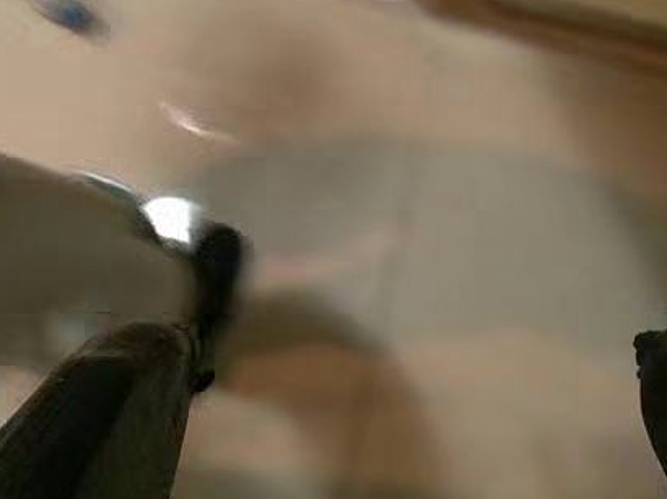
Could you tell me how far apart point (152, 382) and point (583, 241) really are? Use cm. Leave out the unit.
80.6
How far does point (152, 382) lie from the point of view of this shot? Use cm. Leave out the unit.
8.0
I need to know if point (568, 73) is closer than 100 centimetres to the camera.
yes
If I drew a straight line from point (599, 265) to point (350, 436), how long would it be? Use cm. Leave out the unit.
37.7
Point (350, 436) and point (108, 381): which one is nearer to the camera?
point (108, 381)
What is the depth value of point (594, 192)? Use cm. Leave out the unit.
81.5
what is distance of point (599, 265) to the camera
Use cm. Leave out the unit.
81.2
